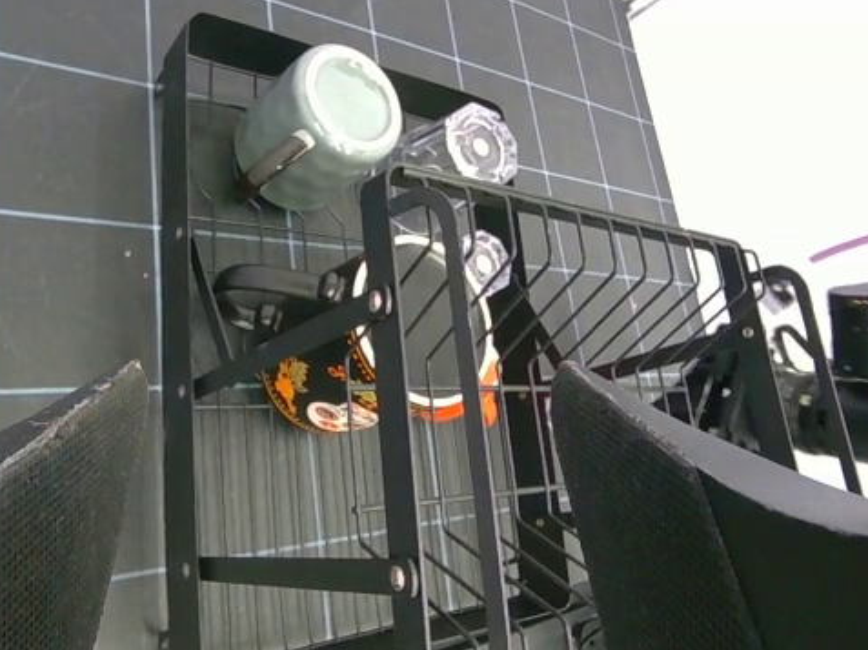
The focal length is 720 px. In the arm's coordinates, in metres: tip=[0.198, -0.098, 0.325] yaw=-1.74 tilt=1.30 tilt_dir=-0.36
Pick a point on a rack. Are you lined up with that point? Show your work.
Rack: at (412, 539)
Where the gripper would land if it went straight down: (34, 494)
Gap right in the picture ≈ 0.076 m
Gap up in the picture ≈ -0.029 m
Picture right, in the arm's axes = (cos(yaw), sin(yaw)) = (cos(-1.74), sin(-1.74)) = (-0.168, -0.986)
Picture up, in the arm's axes = (-sin(yaw), cos(yaw)) = (0.986, -0.168)
Move = gap right × picture right + gap up × picture up = 0.076 × (-0.168, -0.986) + (-0.029) × (0.986, -0.168) = (-0.041, -0.070) m
Goal = tip + move = (0.198, -0.098) + (-0.041, -0.070) = (0.157, -0.168) m
Distance to move = √((-0.041)² + (-0.070)²) = 0.081 m
Lined up (within 0.02 m)? 0.081 ≥ 0.02, so no
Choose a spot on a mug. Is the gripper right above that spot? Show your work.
Mug: at (328, 121)
Where the gripper would land if it went straight down: (34, 494)
Gap right in the picture ≈ 0.115 m
Gap up in the picture ≈ 0.218 m
Picture right, in the arm's axes = (cos(yaw), sin(yaw)) = (cos(-1.74), sin(-1.74)) = (-0.168, -0.986)
Picture up, in the arm's axes = (-sin(yaw), cos(yaw)) = (0.986, -0.168)
Move = gap right × picture right + gap up × picture up = 0.115 × (-0.168, -0.986) + 0.218 × (0.986, -0.168) = (0.196, -0.150) m
Goal = tip + move = (0.198, -0.098) + (0.196, -0.150) = (0.394, -0.248) m
Distance to move = √(0.196² + (-0.150)²) = 0.247 m
Lined up (within 0.02 m)? 0.247 ≥ 0.02, so no
